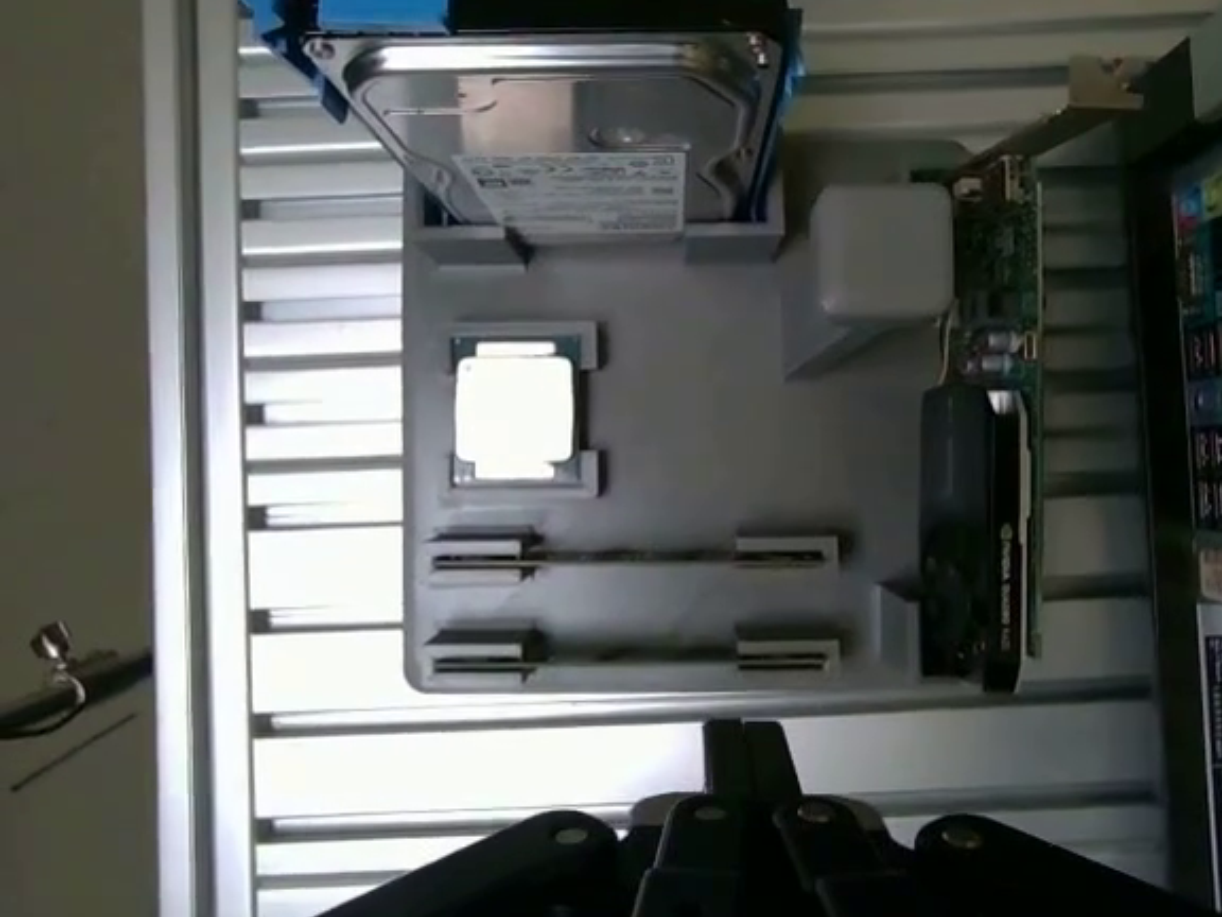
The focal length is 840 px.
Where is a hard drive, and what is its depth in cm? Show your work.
Location: (563, 96)
Opposite edges: (313, 77), (788, 98)
Size in pixels = √((788 − 313)² + (98 − 77)²) = 475 px
True size ≈ 10.8 cm
Depth = focal length × true size ÷ size in pixels = 840 × 10.8 ÷ 475 = 19.1 cm
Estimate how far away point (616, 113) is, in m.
0.195
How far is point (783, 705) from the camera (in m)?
0.318
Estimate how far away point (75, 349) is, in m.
1.222
